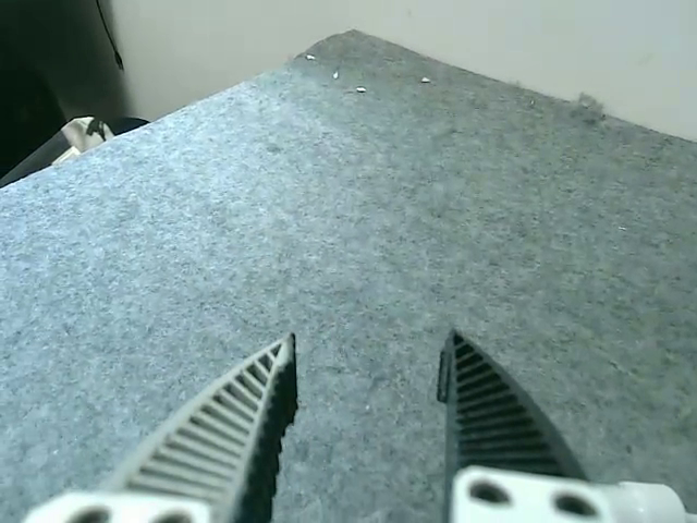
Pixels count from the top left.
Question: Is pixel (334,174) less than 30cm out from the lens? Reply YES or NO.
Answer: NO

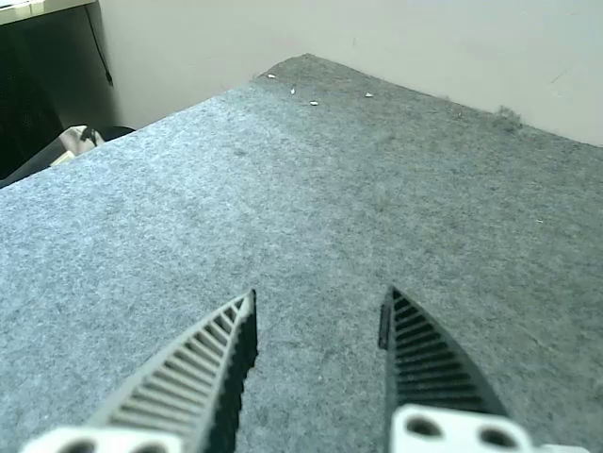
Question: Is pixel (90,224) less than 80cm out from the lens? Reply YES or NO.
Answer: YES

